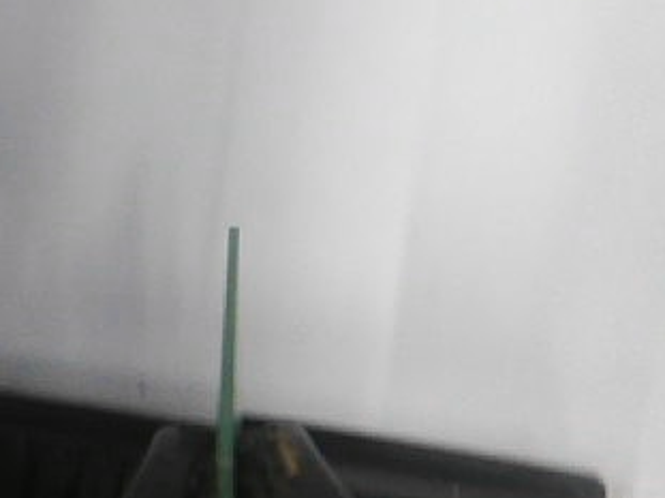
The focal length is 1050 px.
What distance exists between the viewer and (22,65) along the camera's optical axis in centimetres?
26.8

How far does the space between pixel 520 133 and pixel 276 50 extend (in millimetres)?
66

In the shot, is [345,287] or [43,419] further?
[345,287]

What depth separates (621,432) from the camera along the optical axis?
10.74 inches

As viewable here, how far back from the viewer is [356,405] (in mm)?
271

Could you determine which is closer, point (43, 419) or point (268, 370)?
point (43, 419)

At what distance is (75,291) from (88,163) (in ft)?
0.110

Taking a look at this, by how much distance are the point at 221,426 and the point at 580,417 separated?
16.8 cm

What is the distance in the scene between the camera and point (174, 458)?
0.117 m

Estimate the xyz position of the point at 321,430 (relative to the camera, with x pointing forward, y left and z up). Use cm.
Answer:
(27.0, 0.3, -4.7)

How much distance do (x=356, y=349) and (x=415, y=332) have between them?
0.052 feet

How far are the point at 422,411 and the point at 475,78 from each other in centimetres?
8.6

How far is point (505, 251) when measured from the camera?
27.3 centimetres

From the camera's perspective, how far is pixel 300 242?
0.271 metres

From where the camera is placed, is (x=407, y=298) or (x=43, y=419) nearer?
(x=43, y=419)

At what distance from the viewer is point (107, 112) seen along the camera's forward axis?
26.9 cm

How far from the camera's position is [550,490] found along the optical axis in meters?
0.268

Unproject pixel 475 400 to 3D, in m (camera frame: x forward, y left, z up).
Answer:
(0.272, -0.036, -0.039)

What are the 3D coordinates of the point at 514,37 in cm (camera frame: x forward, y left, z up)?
(27.5, -4.6, 5.4)

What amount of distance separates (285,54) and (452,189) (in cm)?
5.5

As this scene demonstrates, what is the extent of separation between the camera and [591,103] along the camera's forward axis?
27.5cm
